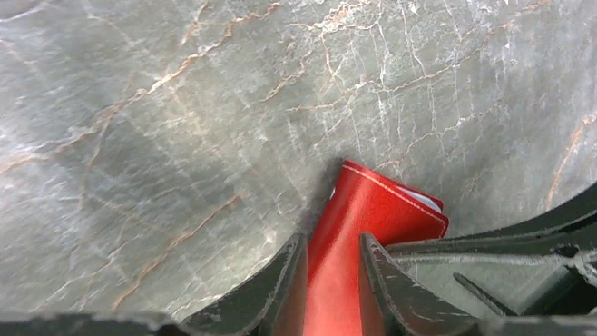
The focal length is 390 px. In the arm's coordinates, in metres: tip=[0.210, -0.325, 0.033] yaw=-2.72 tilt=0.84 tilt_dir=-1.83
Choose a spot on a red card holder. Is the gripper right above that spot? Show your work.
Red card holder: at (376, 206)
Spot straight below the gripper: (297, 224)
Gap right in the picture ≈ 0.032 m
Gap up in the picture ≈ 0.005 m
Picture right, in the arm's axes = (cos(yaw), sin(yaw)) = (cos(-2.72), sin(-2.72)) = (-0.912, -0.409)
Picture up, in the arm's axes = (-sin(yaw), cos(yaw)) = (0.409, -0.912)
Move = gap right × picture right + gap up × picture up = 0.032 × (-0.912, -0.409) + 0.005 × (0.409, -0.912) = (-0.027, -0.018) m
New position = tip + move = (0.210, -0.325) + (-0.027, -0.018) = (0.183, -0.343) m
Length of the move = √((-0.027)² + (-0.018)²) = 0.032 m
Lined up (within 0.02 m)? 0.032 ≥ 0.02, so no
